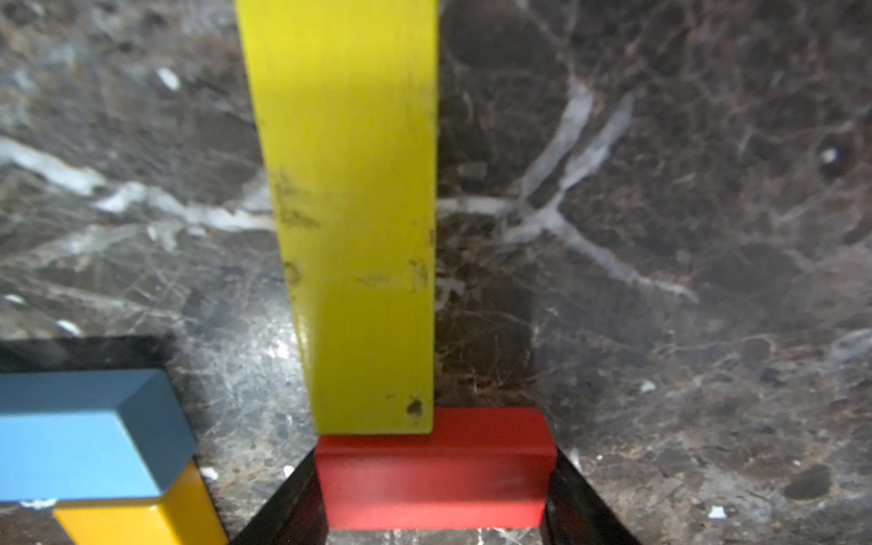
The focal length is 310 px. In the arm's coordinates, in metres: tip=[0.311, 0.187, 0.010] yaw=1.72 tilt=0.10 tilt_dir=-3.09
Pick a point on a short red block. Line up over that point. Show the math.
Short red block: pixel (434, 472)
Spot straight below the gripper: (433, 452)
Error right in the image ≈ 0.000 m
Error up in the image ≈ 0.011 m, after correcting for the viewing angle (in raw pixels, the point is below the landing spot)
Image right, in the arm's axes = (cos(yaw), sin(yaw)) = (cos(1.72), sin(1.72)) = (-0.149, 0.989)
Image up, in the arm's axes = (-sin(yaw), cos(yaw)) = (-0.989, -0.149)
Move = error right × image right + error up × image up = 0.000 × (-0.149, 0.989) + 0.011 × (-0.989, -0.149) = (-0.011, -0.002) m
New position = tip + move = (0.311, 0.187) + (-0.011, -0.002) = (0.300, 0.185) m
Length of the move = √((-0.011)² + (-0.002)²) = 0.011 m
Lined up already (within 0.02 m)? 0.011 < 0.02, so yes
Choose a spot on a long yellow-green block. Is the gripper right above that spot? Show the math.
Long yellow-green block: pixel (353, 212)
Spot straight below the gripper: (433, 452)
Error right in the image ≈ -0.015 m
Error up in the image ≈ 0.072 m
Image right, in the arm's axes = (cos(yaw), sin(yaw)) = (cos(1.72), sin(1.72)) = (-0.149, 0.989)
Image up, in the arm's axes = (-sin(yaw), cos(yaw)) = (-0.989, -0.149)
Move = error right × image right + error up × image up = -0.015 × (-0.149, 0.989) + 0.072 × (-0.989, -0.149) = (-0.069, -0.026) m
New position = tip + move = (0.311, 0.187) + (-0.069, -0.026) = (0.242, 0.161) m
Length of the move = √((-0.069)² + (-0.026)²) = 0.074 m
Lined up (within 0.02 m)? 0.074 ≥ 0.02, so no
